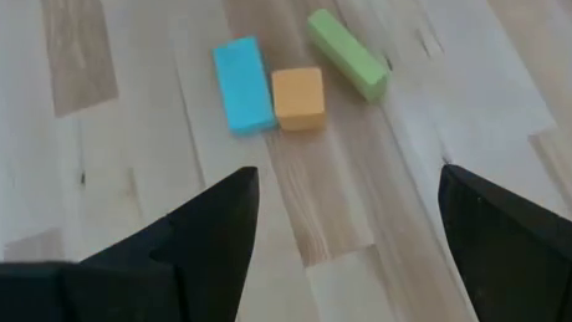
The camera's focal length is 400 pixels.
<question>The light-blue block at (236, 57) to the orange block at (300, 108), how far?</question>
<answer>Approximately 61 mm.</answer>
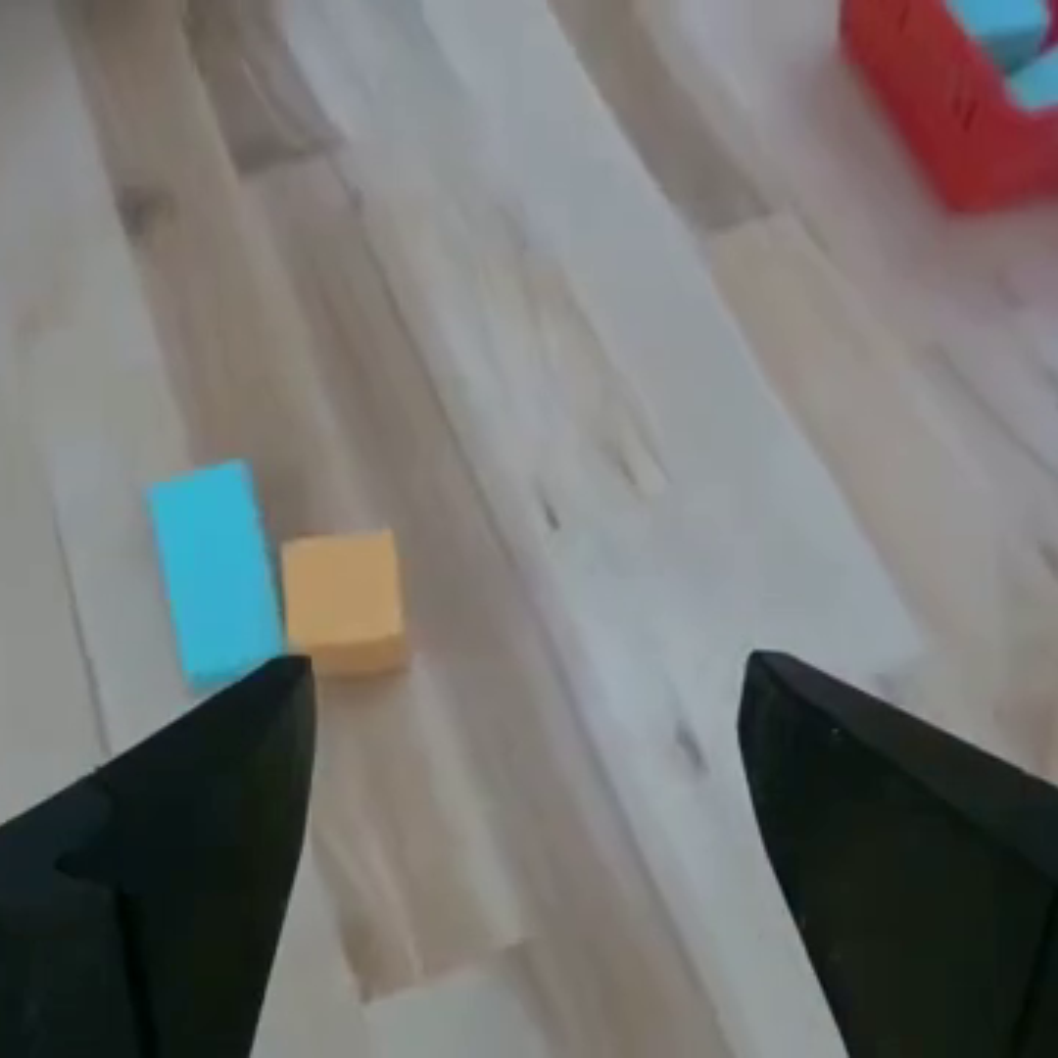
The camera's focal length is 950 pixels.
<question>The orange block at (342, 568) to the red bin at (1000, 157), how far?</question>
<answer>Approximately 230 mm.</answer>
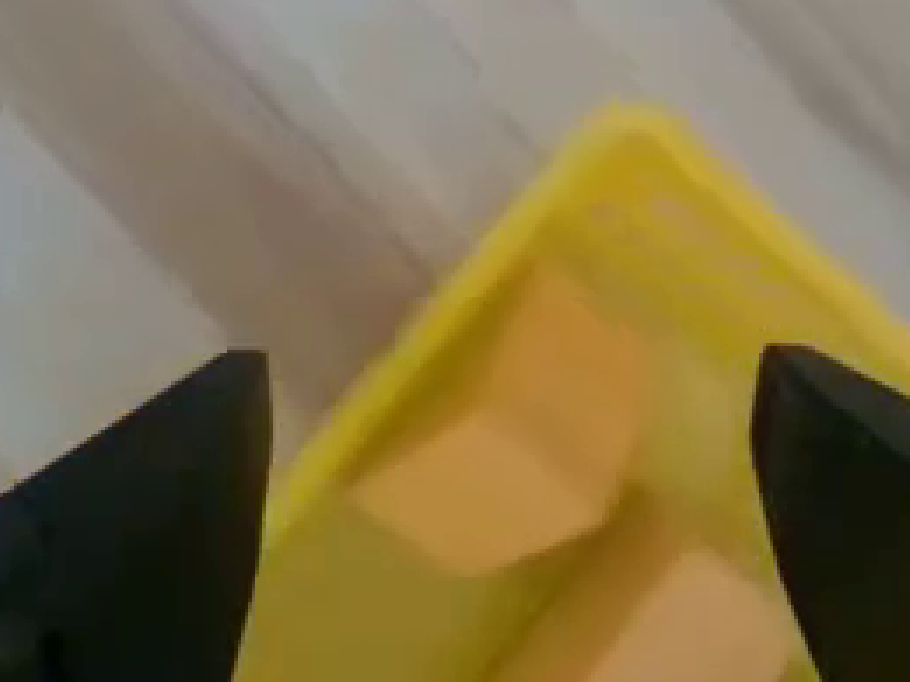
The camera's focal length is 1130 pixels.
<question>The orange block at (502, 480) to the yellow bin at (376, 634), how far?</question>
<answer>Approximately 49 mm.</answer>
